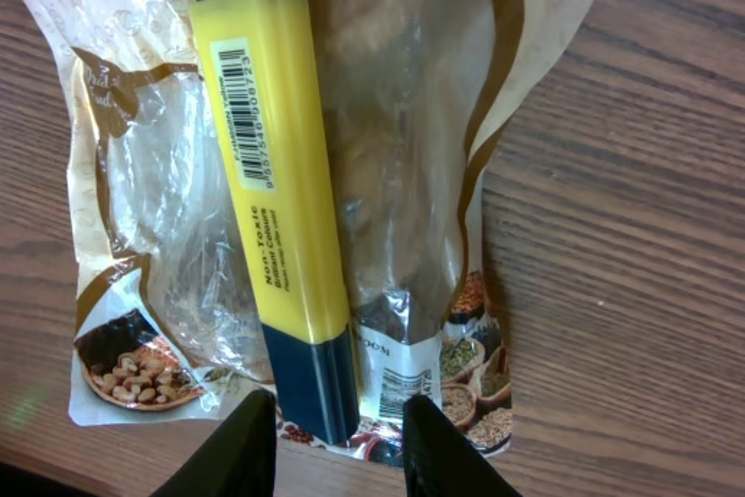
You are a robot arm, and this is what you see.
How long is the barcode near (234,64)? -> 2.9 cm
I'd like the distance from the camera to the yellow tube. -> 8.3 cm
